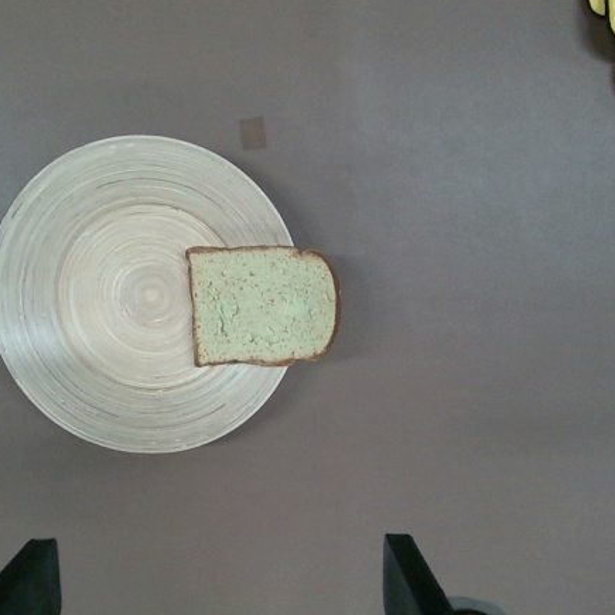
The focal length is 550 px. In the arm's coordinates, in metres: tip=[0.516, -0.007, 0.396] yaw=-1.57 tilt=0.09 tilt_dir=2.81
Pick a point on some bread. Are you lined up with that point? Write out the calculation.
Bread: pixel (265, 301)
Going straight down, the gripper lands at: (258, 342)
Error right in the picture ≈ 0.007 m
Error up in the picture ≈ 0.038 m
Picture right, in the arm's axes = (cos(yaw), sin(yaw)) = (cos(-1.57), sin(-1.57)) = (0.001, -1.000)
Picture up, in the arm's axes = (-sin(yaw), cos(yaw)) = (1.000, 0.001)
Move = error right · picture right + error up · picture up = 0.007 · (0.001, -1.000) + 0.038 · (1.000, 0.001) = (0.038, -0.007) m
Target = tip + move = (0.516, -0.007) + (0.038, -0.007) = (0.554, -0.014) m
Distance to move = √(0.038² + (-0.007)²) = 0.039 m
Lined up (within 0.02 m)? 0.039 ≥ 0.02, so no
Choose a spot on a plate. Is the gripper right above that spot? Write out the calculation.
Plate: pixel (89, 301)
Going straight down, the gripper lands at: (258, 342)
Error right in the picture ≈ -0.172 m
Error up in the picture ≈ 0.037 m
Picture right, in the arm's axes = (cos(yaw), sin(yaw)) = (cos(-1.57), sin(-1.57)) = (0.001, -1.000)
Picture up, in the arm's axes = (-sin(yaw), cos(yaw)) = (1.000, 0.001)
Move = error right · picture right + error up · picture up = -0.172 · (0.001, -1.000) + 0.037 · (1.000, 0.001) = (0.037, 0.172) m
Target = tip + move = (0.516, -0.007) + (0.037, 0.172) = (0.553, 0.165) m
Distance to move = √(0.037² + 0.172²) = 0.176 m
Lined up (within 0.02 m)? 0.176 ≥ 0.02, so no
